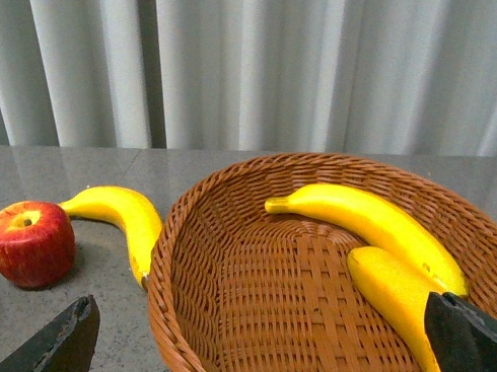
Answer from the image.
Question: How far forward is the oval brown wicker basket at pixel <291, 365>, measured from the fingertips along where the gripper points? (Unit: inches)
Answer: 4.0 in

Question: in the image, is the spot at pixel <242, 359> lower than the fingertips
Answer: Yes

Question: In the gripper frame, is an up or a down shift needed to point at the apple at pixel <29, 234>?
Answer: Down

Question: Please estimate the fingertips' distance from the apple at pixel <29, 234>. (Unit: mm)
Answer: 275 mm

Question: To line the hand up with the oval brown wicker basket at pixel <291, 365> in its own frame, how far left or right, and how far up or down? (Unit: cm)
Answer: Right: 4.1 cm, down: 14.8 cm

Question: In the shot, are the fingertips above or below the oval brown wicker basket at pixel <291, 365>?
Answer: Above

